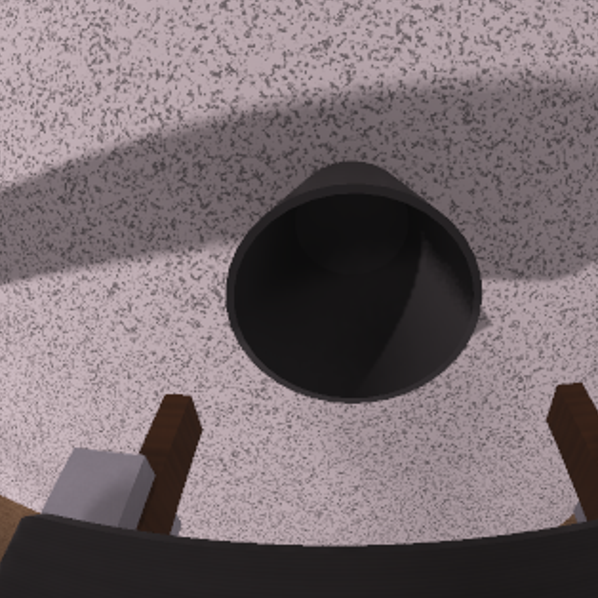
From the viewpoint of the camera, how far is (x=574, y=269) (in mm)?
219

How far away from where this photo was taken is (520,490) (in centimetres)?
32.9

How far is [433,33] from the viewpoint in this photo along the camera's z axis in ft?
0.550

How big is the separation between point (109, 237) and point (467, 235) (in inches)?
7.61

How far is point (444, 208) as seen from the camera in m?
0.211

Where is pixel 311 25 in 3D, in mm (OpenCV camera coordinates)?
(2, -119, 172)

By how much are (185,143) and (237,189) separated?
0.035 metres

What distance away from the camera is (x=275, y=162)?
0.208 metres

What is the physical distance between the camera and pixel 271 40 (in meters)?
0.177

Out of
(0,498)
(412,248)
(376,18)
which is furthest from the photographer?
(0,498)

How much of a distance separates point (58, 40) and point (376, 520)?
16.44 inches

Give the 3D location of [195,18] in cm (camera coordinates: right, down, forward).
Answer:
(-5.1, -12.6, 17.4)

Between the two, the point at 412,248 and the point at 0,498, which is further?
the point at 0,498

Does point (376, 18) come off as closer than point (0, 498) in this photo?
Yes

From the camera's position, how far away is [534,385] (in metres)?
0.266

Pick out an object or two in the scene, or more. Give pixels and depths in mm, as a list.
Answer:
- cup (353, 288): 222 mm

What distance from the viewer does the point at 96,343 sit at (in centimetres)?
27.8

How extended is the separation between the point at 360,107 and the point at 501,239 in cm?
9.9
